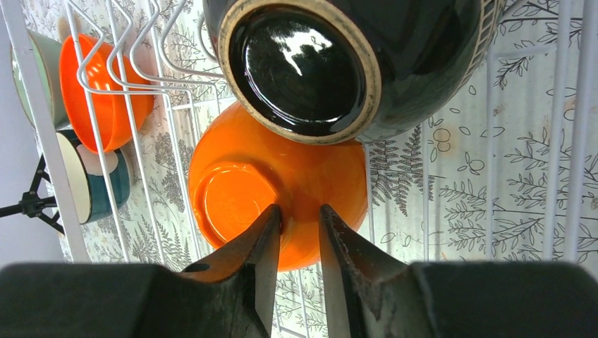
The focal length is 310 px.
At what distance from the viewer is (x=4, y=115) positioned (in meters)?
0.59

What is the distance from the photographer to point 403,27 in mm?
79

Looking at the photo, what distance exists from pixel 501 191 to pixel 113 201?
337 mm

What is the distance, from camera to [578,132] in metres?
0.14

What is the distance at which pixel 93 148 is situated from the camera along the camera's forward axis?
31.3 cm

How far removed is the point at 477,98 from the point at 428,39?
0.09m

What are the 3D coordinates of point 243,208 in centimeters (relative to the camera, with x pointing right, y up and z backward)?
(-3.0, -1.8, -15.5)

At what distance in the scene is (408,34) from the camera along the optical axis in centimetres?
8.0

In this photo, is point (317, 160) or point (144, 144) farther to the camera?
point (144, 144)

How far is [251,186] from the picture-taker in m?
0.15

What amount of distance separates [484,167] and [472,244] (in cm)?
4.6

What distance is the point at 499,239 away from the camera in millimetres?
166

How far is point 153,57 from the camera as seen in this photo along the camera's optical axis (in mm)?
309

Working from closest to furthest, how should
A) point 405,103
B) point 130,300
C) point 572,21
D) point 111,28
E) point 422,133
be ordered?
point 130,300
point 405,103
point 572,21
point 422,133
point 111,28

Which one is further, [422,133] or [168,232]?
[168,232]

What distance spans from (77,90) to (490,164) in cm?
38.4

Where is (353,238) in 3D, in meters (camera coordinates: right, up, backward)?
(0.016, -0.021, -0.097)
